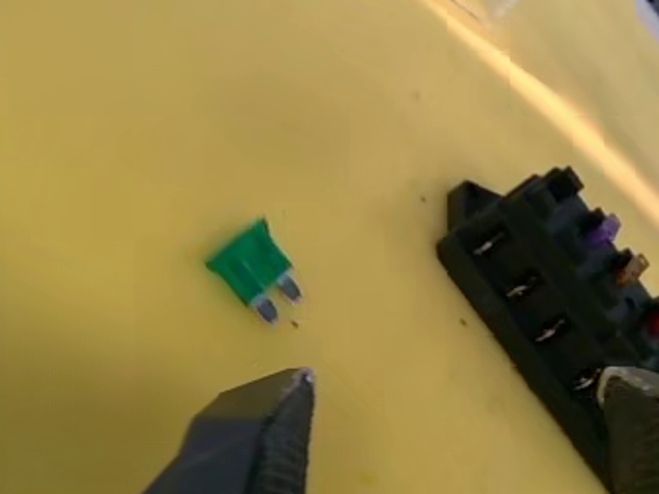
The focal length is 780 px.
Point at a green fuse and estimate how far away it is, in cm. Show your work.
Location: (252, 265)
Edges: (236, 295), (281, 253)
Size in pixels = sqrt((281 - 236)**2 + (295 - 253)**2) = 62 px
Actual size ~ 1.3 cm
Distance = focal length * actual size / size in pixels = 780 * 1.3 / 62 = 16.4 cm
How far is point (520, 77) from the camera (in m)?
0.336
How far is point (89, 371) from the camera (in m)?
0.130
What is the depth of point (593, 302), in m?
0.206
